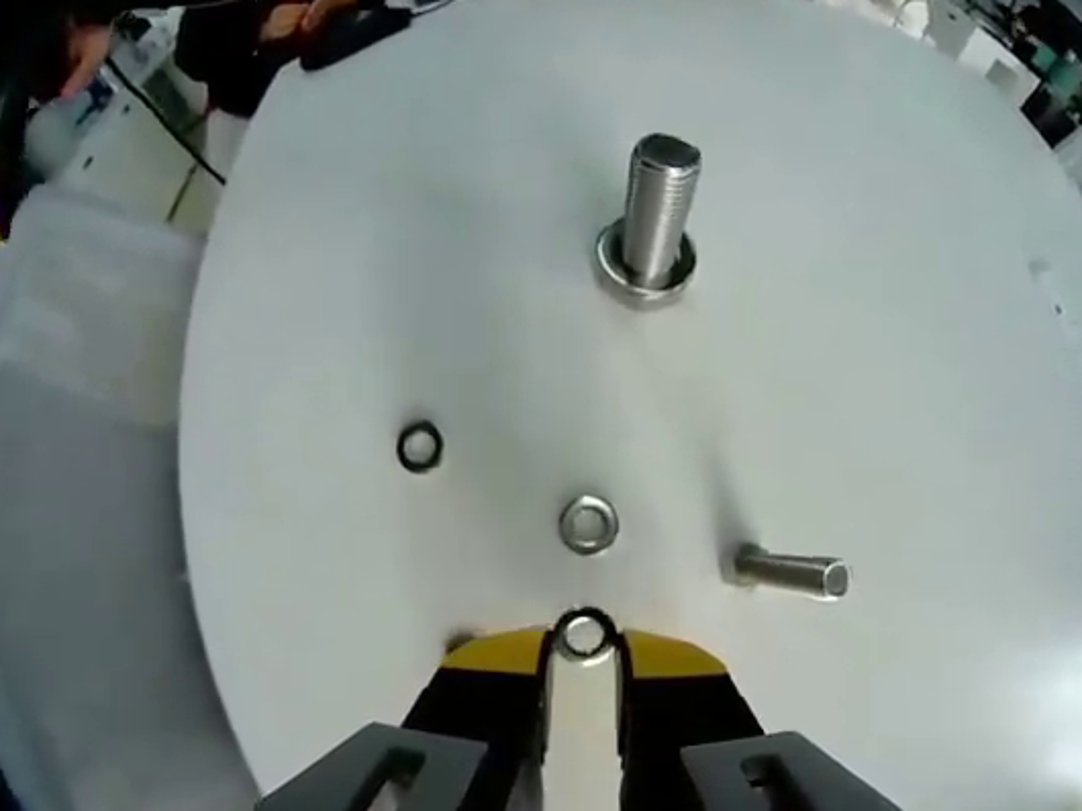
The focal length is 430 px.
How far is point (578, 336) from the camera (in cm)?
15.3
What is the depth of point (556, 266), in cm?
16.0
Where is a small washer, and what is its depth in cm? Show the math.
Position in the image: (588, 521)
Endpoints: (588, 495), (588, 554)
Size in pixels = 554 - 495 = 59 px
Physical size ≈ 1.9 cm
Depth = focal length * physical size / size in pixels = 430 * 1.9 / 59 = 13.8 cm
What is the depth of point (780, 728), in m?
0.121
